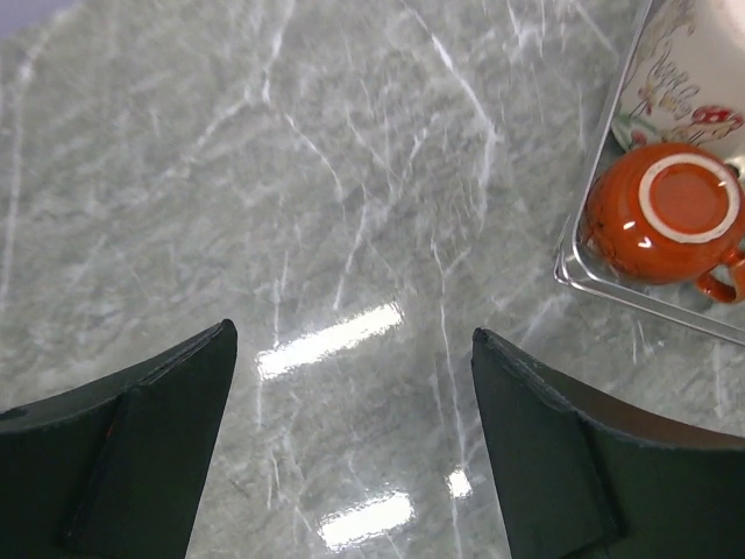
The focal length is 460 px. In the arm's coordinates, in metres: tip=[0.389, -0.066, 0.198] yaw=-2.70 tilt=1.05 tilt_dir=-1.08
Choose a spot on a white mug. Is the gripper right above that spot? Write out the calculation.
White mug: at (683, 84)
Where the gripper would land: (388, 349)
Error right in the image: about 0.160 m
Error up in the image: about 0.135 m
Image right, in the arm's axes = (cos(yaw), sin(yaw)) = (cos(-2.70), sin(-2.70)) = (-0.904, -0.427)
Image up, in the arm's axes = (-sin(yaw), cos(yaw)) = (0.427, -0.904)
Move = error right * image right + error up * image up = 0.160 * (-0.904, -0.427) + 0.135 * (0.427, -0.904) = (-0.087, -0.190) m
Goal = tip + move = (0.389, -0.066) + (-0.087, -0.190) = (0.302, -0.256) m
Distance to move = sqrt((-0.087)^2 + (-0.190)^2) = 0.209 m
Lined up (within 0.02 m)? 0.209 >= 0.02, so no
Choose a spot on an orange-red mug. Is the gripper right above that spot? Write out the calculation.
Orange-red mug: at (664, 218)
Where the gripper would land: (388, 349)
Error right in the image: about 0.151 m
Error up in the image: about 0.067 m
Image right, in the arm's axes = (cos(yaw), sin(yaw)) = (cos(-2.70), sin(-2.70)) = (-0.904, -0.427)
Image up, in the arm's axes = (-sin(yaw), cos(yaw)) = (0.427, -0.904)
Move = error right * image right + error up * image up = 0.151 * (-0.904, -0.427) + 0.067 * (0.427, -0.904) = (-0.108, -0.125) m
Goal = tip + move = (0.389, -0.066) + (-0.108, -0.125) = (0.281, -0.191) m
Distance to move = sqrt((-0.108)^2 + (-0.125)^2) = 0.165 m
Lined up (within 0.02 m)? 0.165 >= 0.02, so no
